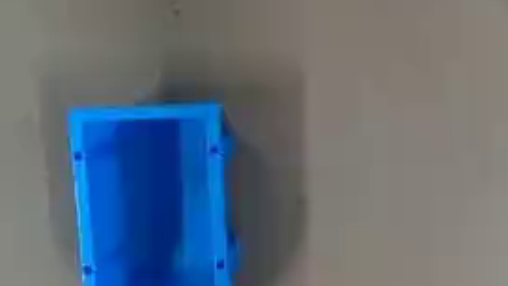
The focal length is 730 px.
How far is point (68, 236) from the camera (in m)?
0.629
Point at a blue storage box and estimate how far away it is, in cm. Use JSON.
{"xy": [150, 165], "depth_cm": 61.9}
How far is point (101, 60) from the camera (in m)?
0.610
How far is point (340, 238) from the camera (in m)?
0.629
